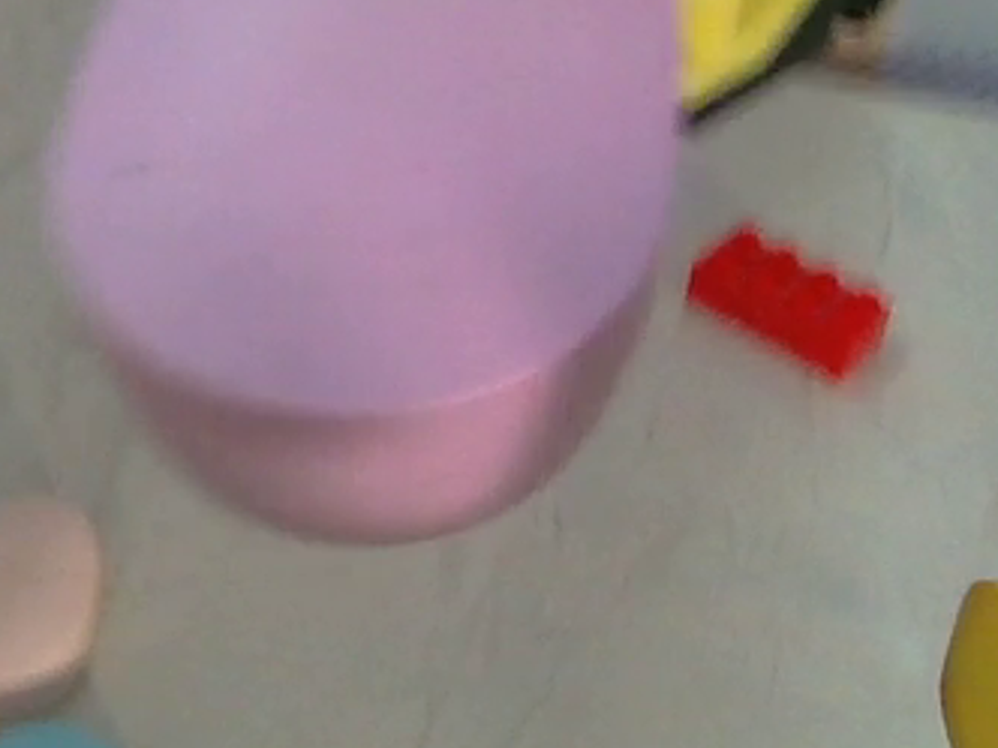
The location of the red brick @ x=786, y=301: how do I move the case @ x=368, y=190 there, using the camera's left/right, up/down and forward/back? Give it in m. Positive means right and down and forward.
(0.144, 0.034, 0.344)

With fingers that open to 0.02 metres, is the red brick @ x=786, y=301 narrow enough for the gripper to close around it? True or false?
False

